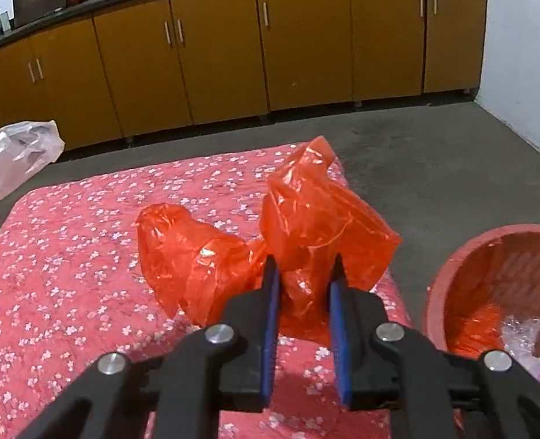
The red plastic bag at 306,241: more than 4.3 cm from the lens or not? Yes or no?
yes

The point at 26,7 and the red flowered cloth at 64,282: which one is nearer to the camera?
The red flowered cloth at 64,282, it seems.

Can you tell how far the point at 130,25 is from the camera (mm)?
Somewhere near 1319 mm.

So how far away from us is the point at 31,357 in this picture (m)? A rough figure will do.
The point at 31,357 sits about 0.28 m away.

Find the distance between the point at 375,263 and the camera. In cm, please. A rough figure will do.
Depth: 11 cm.

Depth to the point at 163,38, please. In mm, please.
About 1379 mm.

